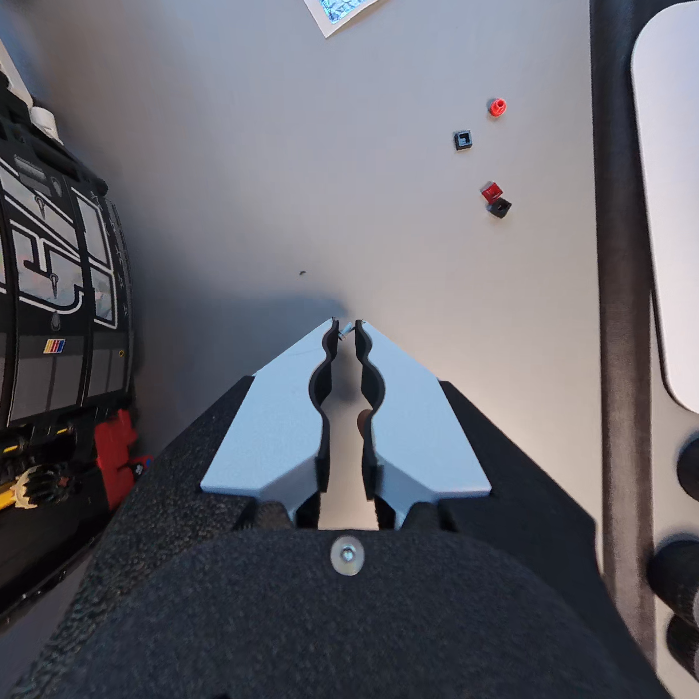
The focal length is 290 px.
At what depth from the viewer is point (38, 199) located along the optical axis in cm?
9.4

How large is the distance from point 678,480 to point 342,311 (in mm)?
225

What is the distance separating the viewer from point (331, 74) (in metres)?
0.156

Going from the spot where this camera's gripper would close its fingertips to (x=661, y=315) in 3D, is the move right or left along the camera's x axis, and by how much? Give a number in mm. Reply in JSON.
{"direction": "right", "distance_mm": 177}

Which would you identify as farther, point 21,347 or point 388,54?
point 388,54

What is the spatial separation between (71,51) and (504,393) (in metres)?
0.294

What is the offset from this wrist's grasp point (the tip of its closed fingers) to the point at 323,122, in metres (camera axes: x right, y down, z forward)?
(-0.014, -0.108, 0.005)

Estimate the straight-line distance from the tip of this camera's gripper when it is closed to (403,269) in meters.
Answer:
0.045

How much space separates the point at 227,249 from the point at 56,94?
0.116 metres

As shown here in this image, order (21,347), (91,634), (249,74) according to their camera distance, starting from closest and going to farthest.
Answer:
1. (91,634)
2. (21,347)
3. (249,74)

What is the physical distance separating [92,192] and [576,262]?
9.38 inches

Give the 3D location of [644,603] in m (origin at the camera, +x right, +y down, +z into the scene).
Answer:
(0.181, 0.156, 0.180)

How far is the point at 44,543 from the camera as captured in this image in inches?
3.86

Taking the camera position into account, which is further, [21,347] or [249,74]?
[249,74]

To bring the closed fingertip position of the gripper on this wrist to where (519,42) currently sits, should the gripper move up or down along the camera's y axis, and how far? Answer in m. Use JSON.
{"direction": "up", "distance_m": 0.152}

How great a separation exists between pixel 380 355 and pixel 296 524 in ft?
0.402

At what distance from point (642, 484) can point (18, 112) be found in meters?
0.350

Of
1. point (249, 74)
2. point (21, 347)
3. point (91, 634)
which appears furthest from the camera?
point (249, 74)

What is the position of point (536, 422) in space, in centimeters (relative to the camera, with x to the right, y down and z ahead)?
(10.9, 4.2, 17.1)

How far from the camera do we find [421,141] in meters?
0.160

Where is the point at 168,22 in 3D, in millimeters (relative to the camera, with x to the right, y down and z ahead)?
(-94, -169, 152)

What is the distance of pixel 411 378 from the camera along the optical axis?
95 mm

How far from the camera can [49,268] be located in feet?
0.305

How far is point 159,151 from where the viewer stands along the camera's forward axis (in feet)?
0.511

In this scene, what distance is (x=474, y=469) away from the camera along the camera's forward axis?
0.068 metres

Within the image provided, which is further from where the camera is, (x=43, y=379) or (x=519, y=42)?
(x=519, y=42)

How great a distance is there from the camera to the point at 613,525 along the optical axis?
17.6 centimetres
